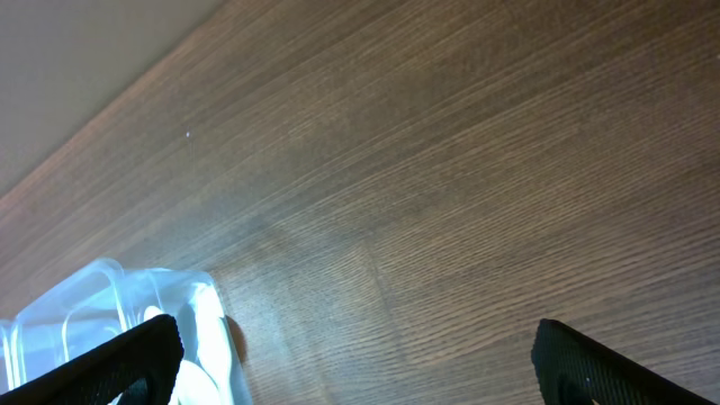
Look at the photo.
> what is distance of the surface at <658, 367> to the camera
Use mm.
Approximately 205 millimetres.
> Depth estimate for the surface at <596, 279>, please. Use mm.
Approximately 222 millimetres.
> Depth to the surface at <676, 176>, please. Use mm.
Approximately 213 millimetres.
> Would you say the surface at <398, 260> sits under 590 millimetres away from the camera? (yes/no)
Yes.
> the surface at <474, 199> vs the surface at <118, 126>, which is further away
The surface at <118, 126>.
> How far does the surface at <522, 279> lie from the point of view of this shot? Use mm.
Approximately 238 millimetres.
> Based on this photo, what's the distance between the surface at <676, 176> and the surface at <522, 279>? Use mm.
Approximately 107 millimetres.
